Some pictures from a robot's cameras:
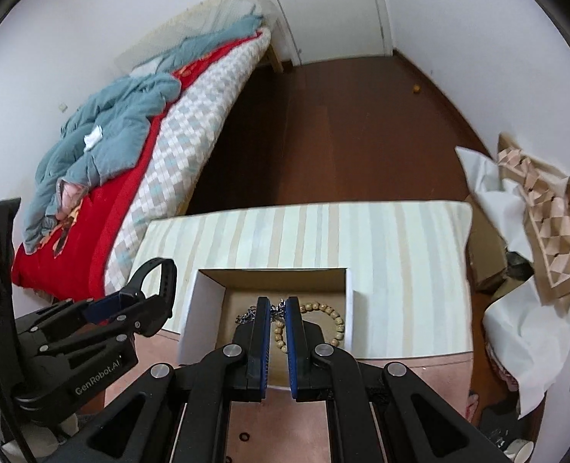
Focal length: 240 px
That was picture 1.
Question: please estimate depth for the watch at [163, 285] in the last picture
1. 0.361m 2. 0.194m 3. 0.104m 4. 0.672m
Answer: 2.

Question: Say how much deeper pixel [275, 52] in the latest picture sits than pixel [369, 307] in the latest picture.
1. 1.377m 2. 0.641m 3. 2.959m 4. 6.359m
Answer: 1.

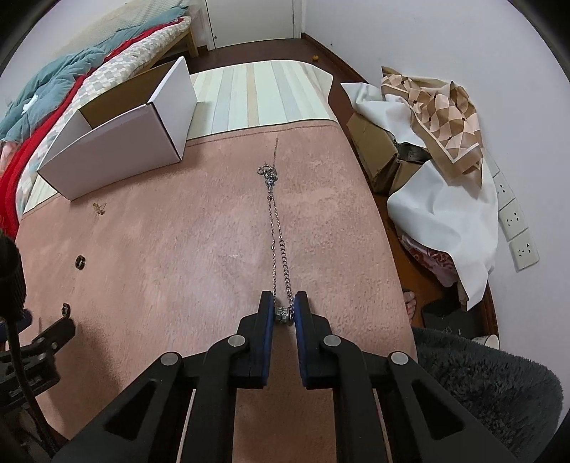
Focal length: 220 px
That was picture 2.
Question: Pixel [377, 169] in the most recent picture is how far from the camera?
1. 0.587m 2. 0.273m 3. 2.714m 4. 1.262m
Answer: 1.

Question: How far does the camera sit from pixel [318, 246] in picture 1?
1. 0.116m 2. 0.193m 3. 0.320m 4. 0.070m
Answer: 3.

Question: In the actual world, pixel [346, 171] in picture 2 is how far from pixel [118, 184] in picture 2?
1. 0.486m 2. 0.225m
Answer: 2.

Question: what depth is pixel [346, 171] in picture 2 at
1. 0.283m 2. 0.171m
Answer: 2.

